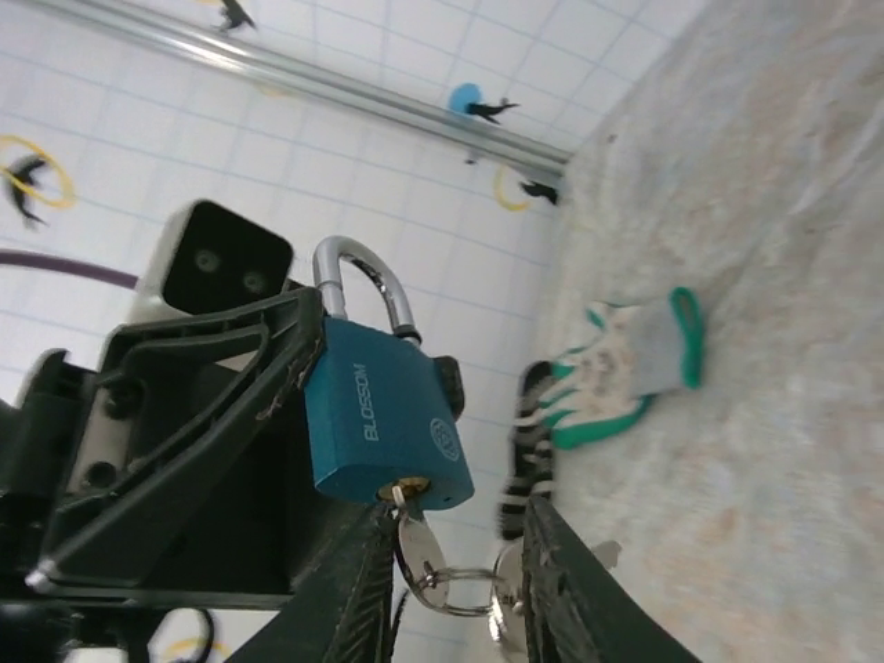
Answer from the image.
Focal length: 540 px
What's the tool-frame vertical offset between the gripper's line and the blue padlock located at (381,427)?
up 0.9 centimetres
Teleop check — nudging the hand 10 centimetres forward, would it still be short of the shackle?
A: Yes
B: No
B: No
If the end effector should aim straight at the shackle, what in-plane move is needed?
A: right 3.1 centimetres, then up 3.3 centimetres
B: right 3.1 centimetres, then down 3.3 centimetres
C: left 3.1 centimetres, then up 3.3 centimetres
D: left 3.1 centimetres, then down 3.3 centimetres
C: left 3.1 centimetres, then up 3.3 centimetres
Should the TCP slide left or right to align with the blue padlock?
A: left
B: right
A: left
